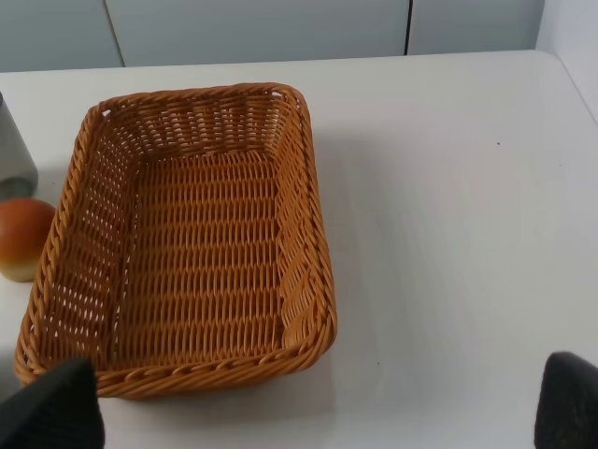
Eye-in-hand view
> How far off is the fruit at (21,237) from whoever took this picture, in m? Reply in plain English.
The fruit at (21,237) sits 0.443 m from the camera.
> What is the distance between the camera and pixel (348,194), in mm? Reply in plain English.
Looking through the camera, pixel (348,194) is about 521 mm away.
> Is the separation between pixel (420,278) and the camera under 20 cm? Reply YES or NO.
NO
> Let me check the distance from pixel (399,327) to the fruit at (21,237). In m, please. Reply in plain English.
Measured in 3D, the distance from pixel (399,327) to the fruit at (21,237) is 0.301 m.
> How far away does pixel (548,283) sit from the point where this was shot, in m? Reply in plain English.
Pixel (548,283) lies at roughly 0.445 m from the camera.
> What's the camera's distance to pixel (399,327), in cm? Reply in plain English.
In this image, the depth of pixel (399,327) is roughly 42.5 cm.
